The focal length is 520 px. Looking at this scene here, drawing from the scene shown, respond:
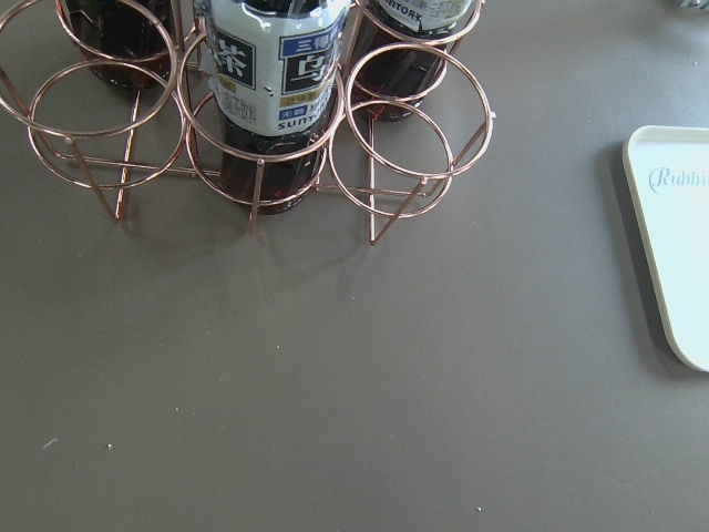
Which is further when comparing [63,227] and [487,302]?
[487,302]

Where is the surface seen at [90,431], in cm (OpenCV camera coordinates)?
(-15.9, 9.8, 30.9)

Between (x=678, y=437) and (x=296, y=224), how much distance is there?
0.341 meters

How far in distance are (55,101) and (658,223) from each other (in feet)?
1.611

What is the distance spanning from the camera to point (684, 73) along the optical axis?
1.687 feet

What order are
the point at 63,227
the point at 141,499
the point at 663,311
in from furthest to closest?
the point at 663,311 > the point at 63,227 > the point at 141,499

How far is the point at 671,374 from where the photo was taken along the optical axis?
1.368 feet

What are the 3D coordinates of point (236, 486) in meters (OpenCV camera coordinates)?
(-0.074, 0.135, 0.320)

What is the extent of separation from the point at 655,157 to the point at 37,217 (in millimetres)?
506

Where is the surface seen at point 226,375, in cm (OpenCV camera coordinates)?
(-8.4, 6.9, 33.6)

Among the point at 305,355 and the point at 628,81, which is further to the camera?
the point at 628,81

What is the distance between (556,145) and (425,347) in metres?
0.221

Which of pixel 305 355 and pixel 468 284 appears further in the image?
pixel 468 284

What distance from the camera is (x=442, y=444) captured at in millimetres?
357

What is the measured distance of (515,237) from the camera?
1.366ft

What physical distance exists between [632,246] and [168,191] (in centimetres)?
37.8

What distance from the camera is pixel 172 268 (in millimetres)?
346

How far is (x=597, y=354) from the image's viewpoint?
40.6 cm

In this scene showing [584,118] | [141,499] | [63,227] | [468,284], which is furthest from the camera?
[584,118]

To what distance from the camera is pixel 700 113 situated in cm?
50.5

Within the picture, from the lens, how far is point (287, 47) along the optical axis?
0.212m

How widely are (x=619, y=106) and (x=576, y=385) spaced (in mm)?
267

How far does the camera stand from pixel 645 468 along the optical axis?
389 millimetres
